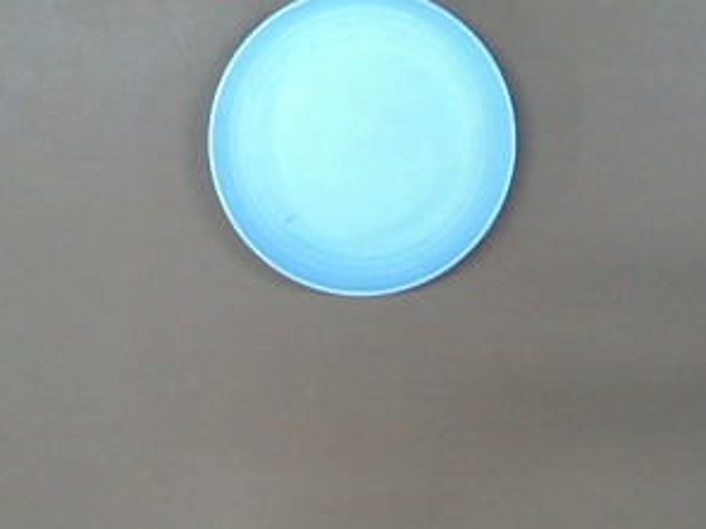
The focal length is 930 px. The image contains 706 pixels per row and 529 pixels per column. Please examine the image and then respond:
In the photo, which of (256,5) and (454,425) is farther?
(454,425)

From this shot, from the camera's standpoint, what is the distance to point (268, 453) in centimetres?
66.1

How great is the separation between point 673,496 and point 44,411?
0.454 meters

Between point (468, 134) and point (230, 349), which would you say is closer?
point (468, 134)

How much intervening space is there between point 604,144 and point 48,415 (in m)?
0.433

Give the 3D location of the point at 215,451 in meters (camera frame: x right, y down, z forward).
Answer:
(-0.099, 0.135, 0.662)

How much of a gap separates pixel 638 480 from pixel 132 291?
0.380 meters

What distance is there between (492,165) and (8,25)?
1.110 ft

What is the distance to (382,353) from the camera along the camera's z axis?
2.121 feet

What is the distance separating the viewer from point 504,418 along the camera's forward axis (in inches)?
25.60

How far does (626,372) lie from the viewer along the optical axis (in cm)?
64.2

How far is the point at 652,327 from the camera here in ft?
2.090

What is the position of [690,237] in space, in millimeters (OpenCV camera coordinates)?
(227, -18, 627)

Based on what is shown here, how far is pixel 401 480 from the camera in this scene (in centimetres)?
66.0

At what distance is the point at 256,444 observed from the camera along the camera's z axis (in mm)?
660

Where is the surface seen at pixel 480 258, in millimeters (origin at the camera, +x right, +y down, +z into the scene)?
(87, -4, 634)

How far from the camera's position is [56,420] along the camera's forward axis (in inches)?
26.10

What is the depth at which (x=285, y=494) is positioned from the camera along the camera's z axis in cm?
66.5

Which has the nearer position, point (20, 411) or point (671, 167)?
point (671, 167)

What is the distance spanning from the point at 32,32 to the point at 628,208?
41.9 cm

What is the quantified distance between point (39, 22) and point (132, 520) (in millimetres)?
359
